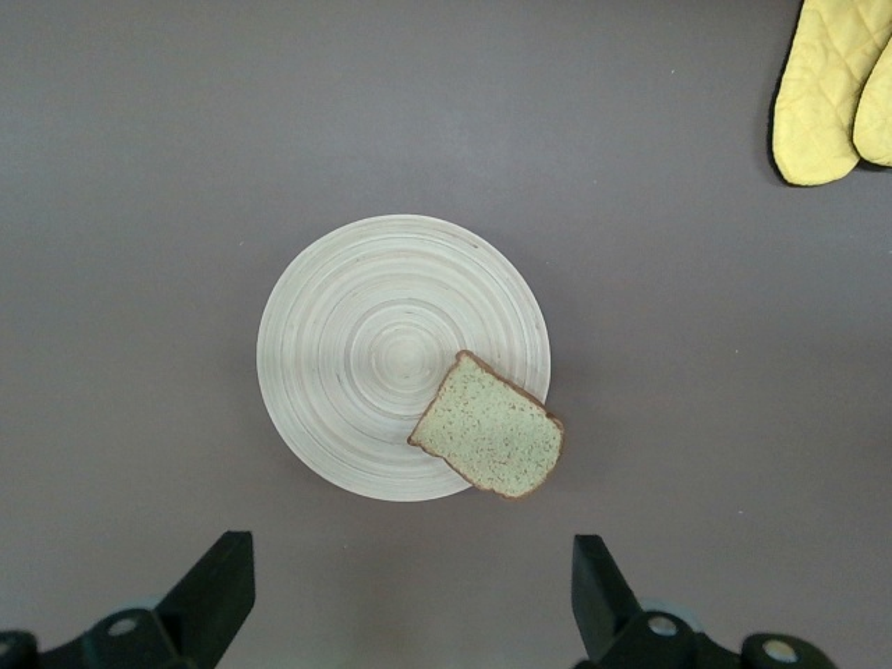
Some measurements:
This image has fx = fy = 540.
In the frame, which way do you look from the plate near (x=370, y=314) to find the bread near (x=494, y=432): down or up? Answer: down
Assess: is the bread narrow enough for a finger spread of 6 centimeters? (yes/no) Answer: no
